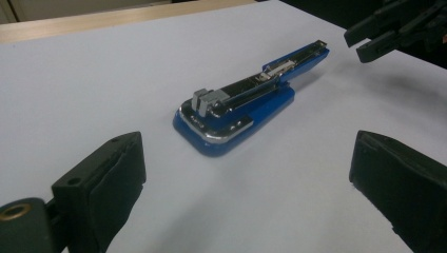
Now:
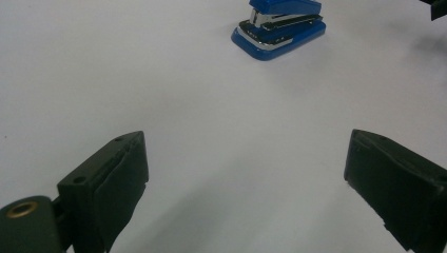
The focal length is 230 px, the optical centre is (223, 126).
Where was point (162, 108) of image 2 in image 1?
out of view
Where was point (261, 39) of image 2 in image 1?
[210, 129]
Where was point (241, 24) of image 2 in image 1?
[184, 106]
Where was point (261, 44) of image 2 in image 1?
[211, 138]
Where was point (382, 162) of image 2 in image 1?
on the gripper
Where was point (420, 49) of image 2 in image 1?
[400, 109]
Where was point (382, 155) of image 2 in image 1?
on the gripper
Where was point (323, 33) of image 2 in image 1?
[292, 101]
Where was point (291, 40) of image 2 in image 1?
[251, 123]
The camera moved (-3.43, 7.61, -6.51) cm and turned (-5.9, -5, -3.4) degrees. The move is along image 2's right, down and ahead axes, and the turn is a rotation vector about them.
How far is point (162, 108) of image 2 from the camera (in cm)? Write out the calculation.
In image 1: out of view, so can't triangulate
Estimated depth ~ 18.4 cm
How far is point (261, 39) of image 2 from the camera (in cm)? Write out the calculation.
In image 1: (210, 129)
Lens distortion: small
Without the rotation = (210, 129) rotated by (5.9, 5, 3.4) degrees = (231, 105)
Disparity in y = 105 - 39 = 66 px
Pixels from centre = 105 - 126 = -21 px
Depth = (focal length * move down - pixels from centre * move ahead) / disparity = (230 * 7.61 - (-21) * (-6.51)) / 66 = (1750.3 - 136.71) / 66 = 1613.59 / 66 = 24.4 cm
